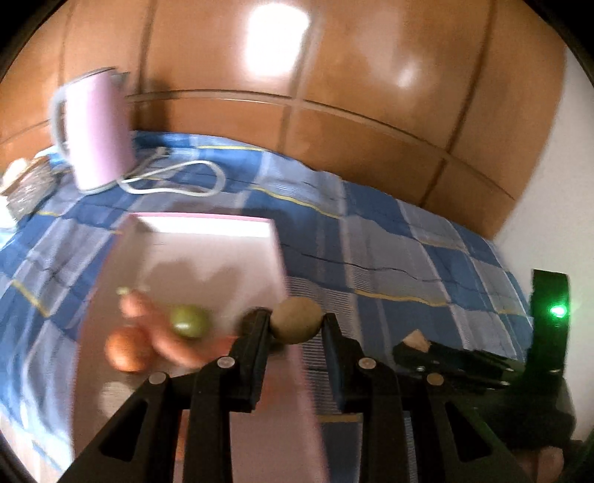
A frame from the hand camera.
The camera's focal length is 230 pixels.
From where the camera stands, is the spot at pixel column 110, row 187 or the spot at pixel column 107, row 235 closer? Tell me briefly. Answer: The spot at pixel column 107, row 235.
Could you estimate how far the spot at pixel column 348, row 321 is from the camera? Tell me briefly. Answer: Somewhere near 240 mm.
how far away is the spot at pixel column 233, row 369 from the camera in this shot
Answer in a sentence. Answer: I'd estimate 74 mm.
How far away from the viewer does the spot at pixel column 210, row 317 sit? Tell me briefly. Answer: Roughly 203 mm from the viewpoint.
Find the distance between the spot at pixel column 235, row 157 and the camera. Answer in a sentence. Answer: The depth is 444 mm.
